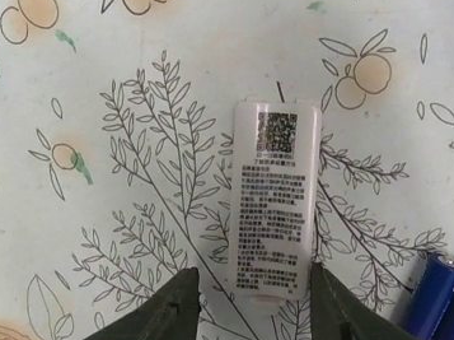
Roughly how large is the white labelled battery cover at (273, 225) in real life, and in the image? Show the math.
Actual size ≈ 6.0 cm
Edges: (270, 300), (278, 104)
Size in the image = sqrt((278 - 270)^2 + (300 - 104)^2) = 196 px
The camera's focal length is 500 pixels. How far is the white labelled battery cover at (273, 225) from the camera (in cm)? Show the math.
Distance from the camera = focal length * actual size / size in the image = 500 * 6.0 / 196 = 15.3 cm
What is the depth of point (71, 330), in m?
0.17
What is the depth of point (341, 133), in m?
0.14
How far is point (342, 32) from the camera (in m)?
0.13
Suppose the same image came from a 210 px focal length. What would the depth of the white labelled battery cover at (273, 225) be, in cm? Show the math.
Distance from the camera = focal length * actual size / size in the image = 210 * 6.0 / 196 = 6.4 cm
